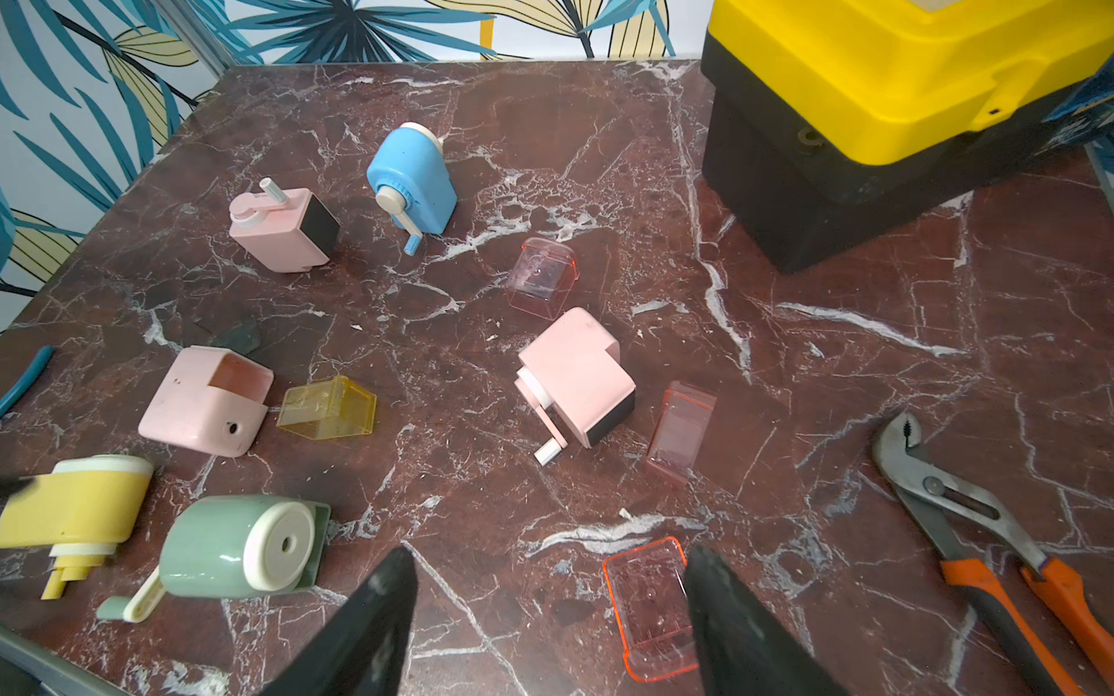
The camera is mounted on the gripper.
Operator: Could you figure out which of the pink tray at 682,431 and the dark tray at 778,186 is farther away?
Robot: The dark tray.
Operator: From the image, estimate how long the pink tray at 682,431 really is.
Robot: 5.7 cm.
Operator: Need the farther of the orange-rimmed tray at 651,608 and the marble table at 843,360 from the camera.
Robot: The marble table.
